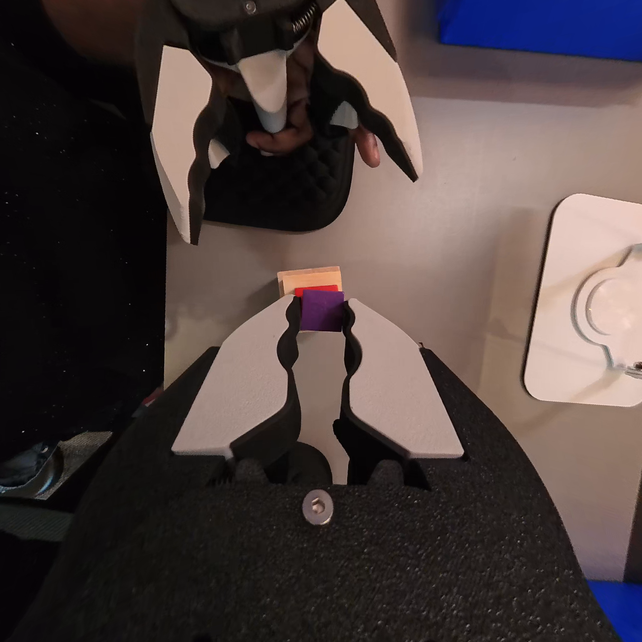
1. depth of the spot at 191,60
roughly 13.3 cm
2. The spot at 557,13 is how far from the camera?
roughly 22.5 cm
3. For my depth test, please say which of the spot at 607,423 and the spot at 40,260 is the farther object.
the spot at 607,423
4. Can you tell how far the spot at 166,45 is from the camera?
roughly 13.3 cm
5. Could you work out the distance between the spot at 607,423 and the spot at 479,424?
roughly 40.6 cm
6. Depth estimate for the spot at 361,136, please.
roughly 18.2 cm
